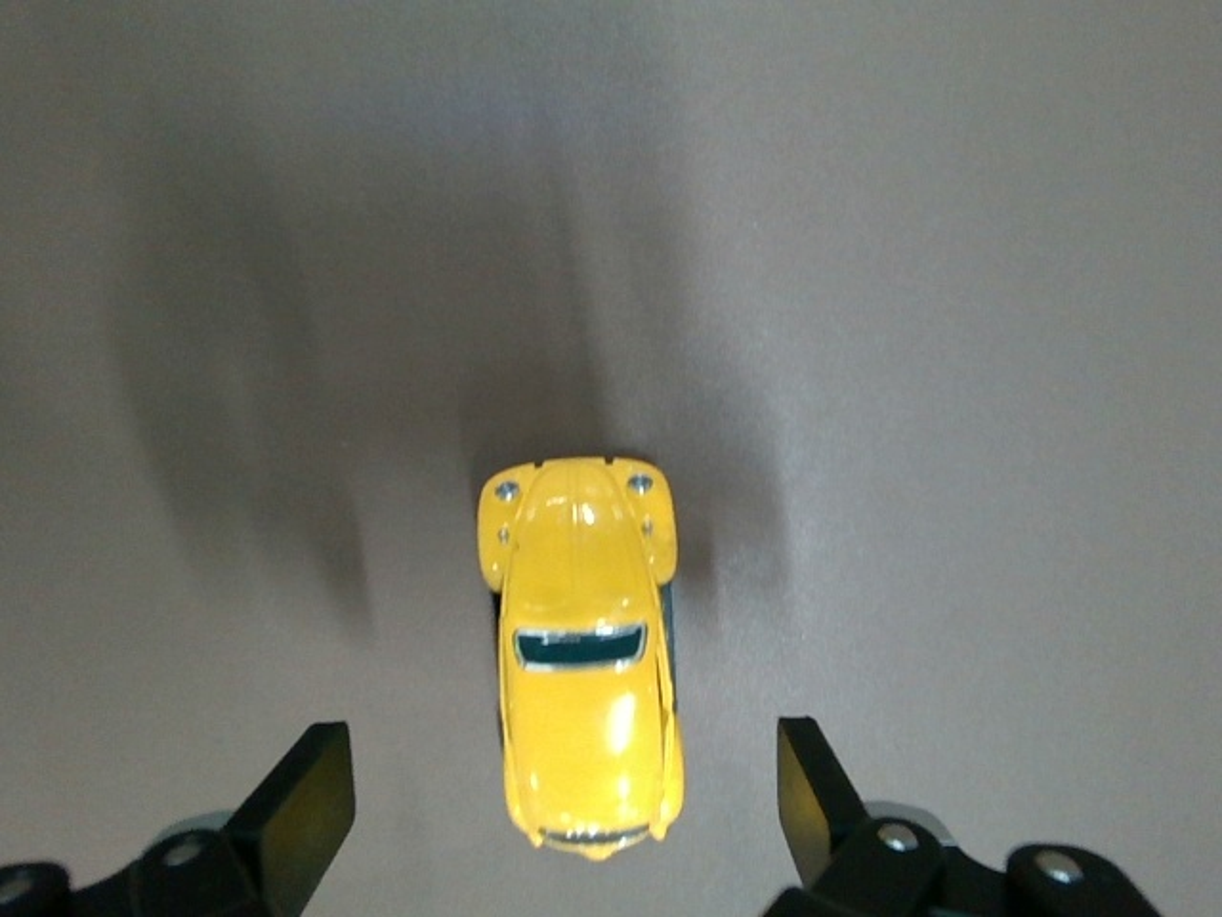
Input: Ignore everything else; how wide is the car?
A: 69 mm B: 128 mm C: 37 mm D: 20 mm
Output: C
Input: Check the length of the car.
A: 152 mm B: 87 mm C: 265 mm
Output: B
